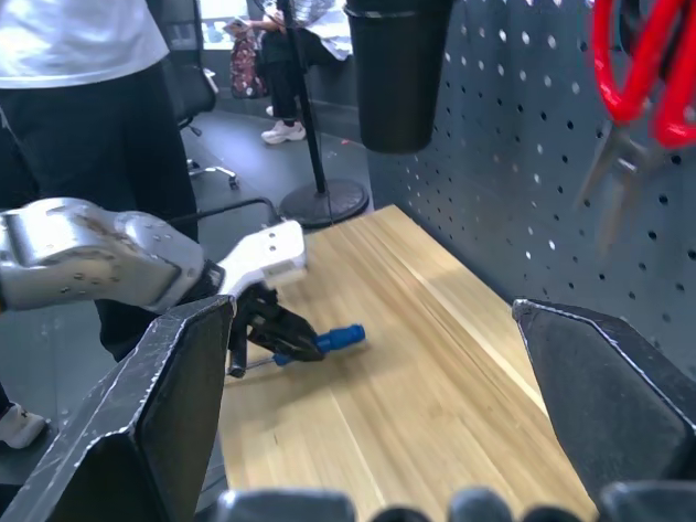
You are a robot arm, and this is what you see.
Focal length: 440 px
Note to self: check how much farther pixel (389, 368) is from the camera than pixel (148, 383). (in centimetres) No need to be exact. Tell me briefly.
Answer: Close to 31 cm.
Is pixel (352, 274) nearer than 30 cm to the camera or not?
Answer: no
Depth to pixel (482, 108), please. (in centimetres) No need to be exact. Tell me briefly.
Answer: Approximately 39 cm.
